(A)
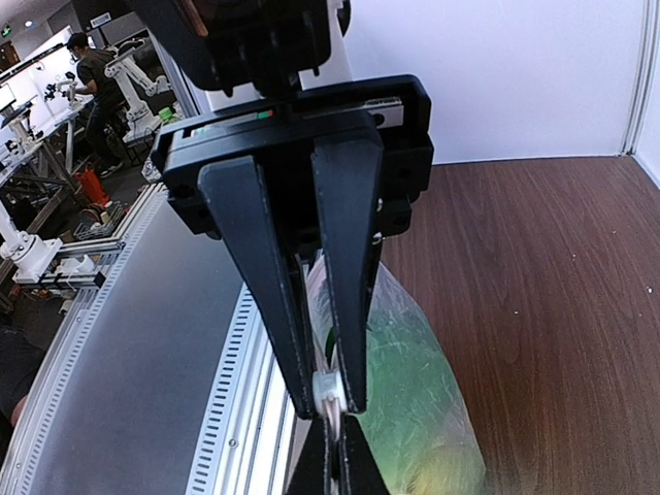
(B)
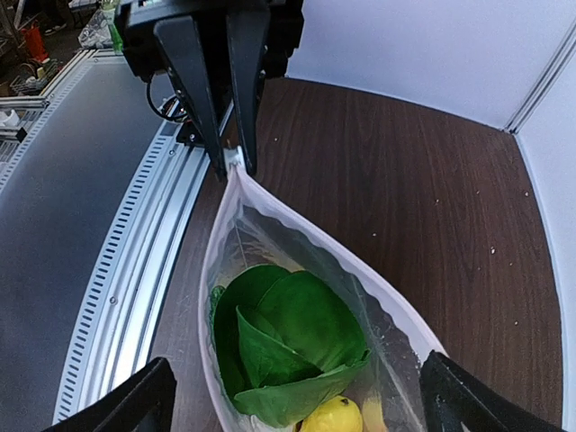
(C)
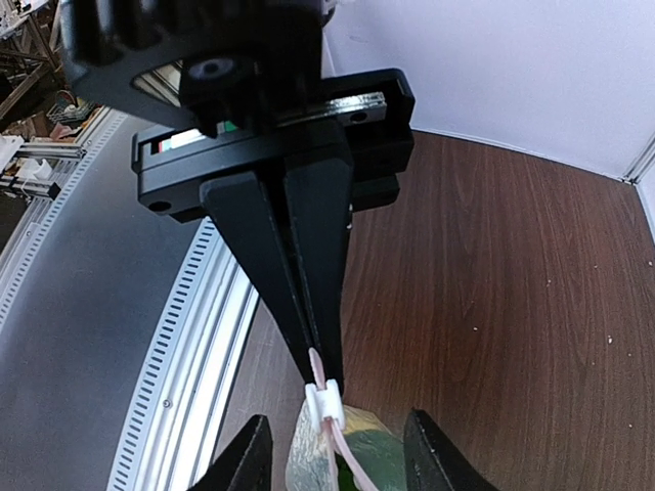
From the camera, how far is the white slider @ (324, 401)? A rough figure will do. The camera is 11 cm from the white slider @ (324, 401).
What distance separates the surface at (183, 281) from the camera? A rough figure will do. Depth: 46 cm.
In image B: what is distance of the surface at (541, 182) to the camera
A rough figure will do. 56 cm from the camera.
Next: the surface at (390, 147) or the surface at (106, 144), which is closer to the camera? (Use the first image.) The closer one is the surface at (390, 147).
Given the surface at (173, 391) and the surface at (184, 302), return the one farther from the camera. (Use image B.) Farther: the surface at (184, 302)
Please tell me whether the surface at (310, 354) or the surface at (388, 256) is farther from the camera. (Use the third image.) The surface at (388, 256) is the more distant one.
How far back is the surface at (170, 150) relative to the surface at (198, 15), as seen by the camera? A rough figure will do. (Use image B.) 39 cm.
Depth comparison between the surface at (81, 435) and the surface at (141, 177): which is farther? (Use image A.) It would be the surface at (141, 177).
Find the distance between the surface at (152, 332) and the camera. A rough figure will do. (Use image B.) 36 cm, roughly.
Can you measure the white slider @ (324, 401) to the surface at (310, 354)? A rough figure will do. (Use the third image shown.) It's about 2 cm.
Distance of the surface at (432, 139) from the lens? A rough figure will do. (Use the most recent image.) I'd estimate 60 cm.
